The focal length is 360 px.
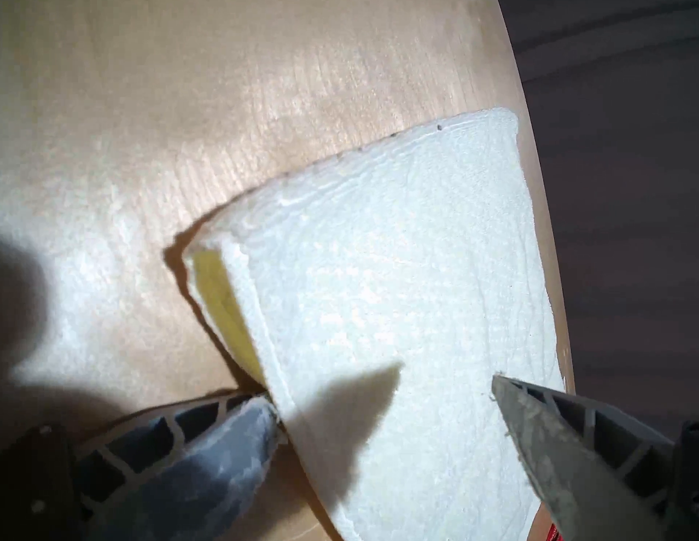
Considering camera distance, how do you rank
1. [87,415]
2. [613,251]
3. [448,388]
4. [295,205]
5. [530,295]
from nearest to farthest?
[87,415] < [295,205] < [448,388] < [530,295] < [613,251]

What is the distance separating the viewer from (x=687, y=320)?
2.552 ft

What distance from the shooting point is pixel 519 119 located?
0.356m

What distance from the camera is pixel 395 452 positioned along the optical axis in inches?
5.54

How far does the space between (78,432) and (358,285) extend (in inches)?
3.64

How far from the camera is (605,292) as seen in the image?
2.965 feet

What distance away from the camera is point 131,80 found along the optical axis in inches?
3.49

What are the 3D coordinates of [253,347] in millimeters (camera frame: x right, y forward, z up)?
(-25, 91, -20)

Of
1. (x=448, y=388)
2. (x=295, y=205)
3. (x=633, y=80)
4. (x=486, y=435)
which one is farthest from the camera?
(x=633, y=80)

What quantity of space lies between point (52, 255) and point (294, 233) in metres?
0.059

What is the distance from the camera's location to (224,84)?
109 millimetres

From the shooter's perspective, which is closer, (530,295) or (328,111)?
(328,111)

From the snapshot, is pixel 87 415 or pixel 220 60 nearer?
pixel 87 415

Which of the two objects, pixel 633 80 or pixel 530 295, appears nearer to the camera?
pixel 530 295

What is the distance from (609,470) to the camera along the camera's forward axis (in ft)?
0.185

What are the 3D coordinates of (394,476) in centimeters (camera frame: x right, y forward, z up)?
(1.8, 13.9, -8.6)

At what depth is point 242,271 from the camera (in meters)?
0.083

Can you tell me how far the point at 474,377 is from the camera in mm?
201

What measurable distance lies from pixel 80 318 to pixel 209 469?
4.5 cm

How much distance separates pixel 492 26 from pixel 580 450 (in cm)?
39.0

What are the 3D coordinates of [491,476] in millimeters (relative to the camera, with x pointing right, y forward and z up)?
(92, 211, -135)

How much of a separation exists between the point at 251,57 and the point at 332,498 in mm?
152

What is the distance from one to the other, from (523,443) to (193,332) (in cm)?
9.7
